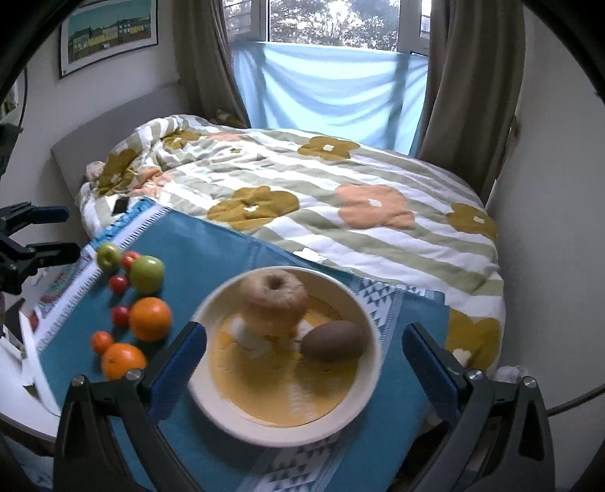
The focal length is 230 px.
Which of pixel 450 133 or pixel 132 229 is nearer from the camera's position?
pixel 132 229

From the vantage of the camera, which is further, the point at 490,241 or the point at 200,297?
the point at 490,241

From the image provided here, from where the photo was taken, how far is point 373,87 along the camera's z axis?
1056mm

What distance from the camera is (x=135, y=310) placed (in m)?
0.22

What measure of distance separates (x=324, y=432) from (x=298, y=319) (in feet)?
0.36

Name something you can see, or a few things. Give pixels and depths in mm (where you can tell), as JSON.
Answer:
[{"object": "cream bowl", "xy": [362, 314], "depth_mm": 238}, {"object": "floral striped duvet", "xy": [340, 211], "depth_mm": 705}, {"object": "curtained window", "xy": [333, 22]}, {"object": "kiwi", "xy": [333, 340], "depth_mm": 208}, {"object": "yellowish apple", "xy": [273, 298], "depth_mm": 209}]

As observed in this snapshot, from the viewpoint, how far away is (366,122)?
1.23 m

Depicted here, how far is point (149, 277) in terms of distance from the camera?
25.8 cm

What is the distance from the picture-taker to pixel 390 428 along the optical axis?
6.80 inches

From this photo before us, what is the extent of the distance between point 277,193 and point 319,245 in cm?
26.1

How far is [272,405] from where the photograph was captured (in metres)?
0.19

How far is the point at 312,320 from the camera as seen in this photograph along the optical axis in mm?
262

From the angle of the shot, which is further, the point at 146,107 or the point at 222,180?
the point at 146,107

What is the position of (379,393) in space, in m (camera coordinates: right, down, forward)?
(0.078, 0.141, 0.202)

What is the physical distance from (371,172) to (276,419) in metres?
0.91

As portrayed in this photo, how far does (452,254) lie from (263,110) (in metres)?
1.52

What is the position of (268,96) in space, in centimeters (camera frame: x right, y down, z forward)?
(-24.8, -112.1, 131.6)

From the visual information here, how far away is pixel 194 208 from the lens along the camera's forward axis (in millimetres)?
738
